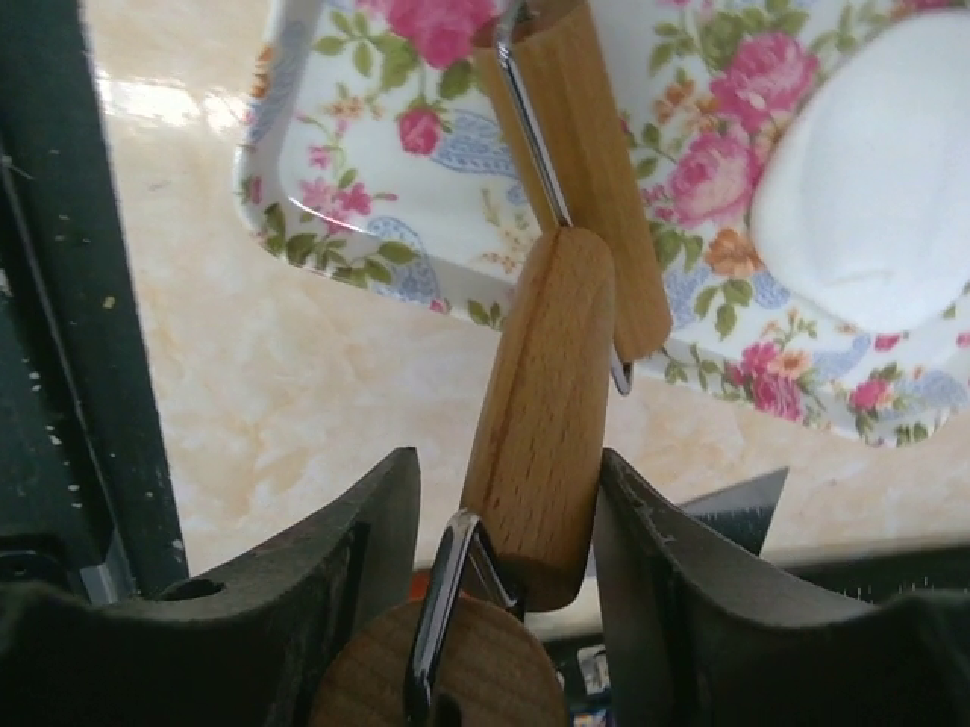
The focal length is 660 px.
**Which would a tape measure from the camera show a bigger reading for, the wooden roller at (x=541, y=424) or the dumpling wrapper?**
the dumpling wrapper

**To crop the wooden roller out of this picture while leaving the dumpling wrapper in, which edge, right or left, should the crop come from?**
left

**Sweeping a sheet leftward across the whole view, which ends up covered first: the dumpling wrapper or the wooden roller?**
the dumpling wrapper

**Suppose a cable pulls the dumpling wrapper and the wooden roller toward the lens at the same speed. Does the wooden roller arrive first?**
yes

